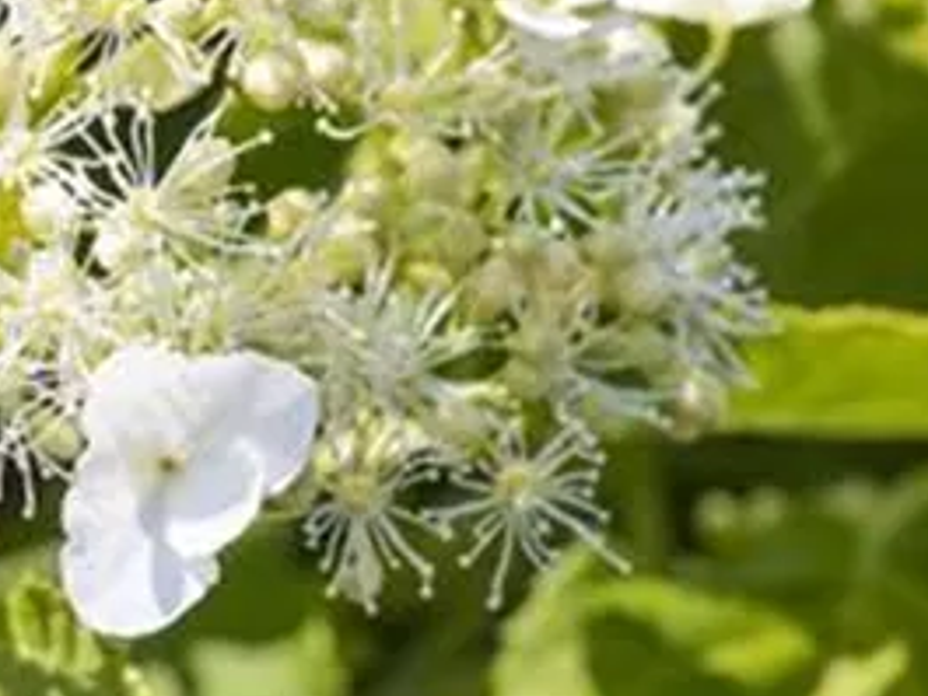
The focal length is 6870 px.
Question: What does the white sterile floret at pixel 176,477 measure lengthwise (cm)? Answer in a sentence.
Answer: The length of the white sterile floret at pixel 176,477 is about 2.8 cm.

